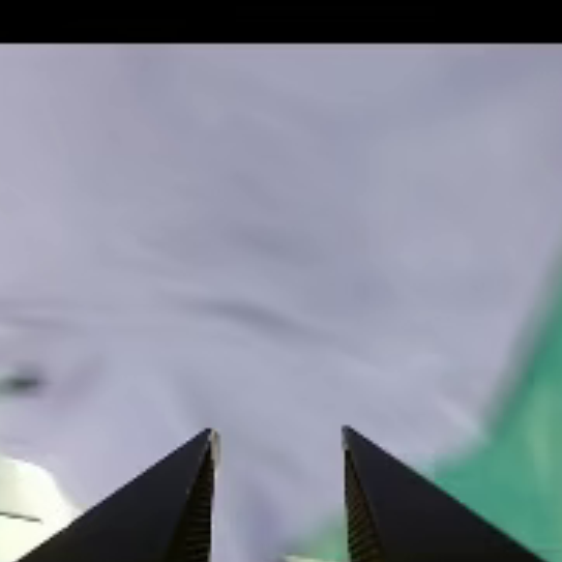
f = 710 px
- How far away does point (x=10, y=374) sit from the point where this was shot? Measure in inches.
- About 15.0 in.
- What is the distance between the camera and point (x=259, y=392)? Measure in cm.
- About 32.8 cm.
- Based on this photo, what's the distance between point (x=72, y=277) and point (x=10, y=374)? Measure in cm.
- About 8.6 cm.
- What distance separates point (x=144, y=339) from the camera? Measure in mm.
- About 337 mm.
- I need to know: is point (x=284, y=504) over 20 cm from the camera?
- Yes.
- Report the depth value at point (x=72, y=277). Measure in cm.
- About 33.3 cm.
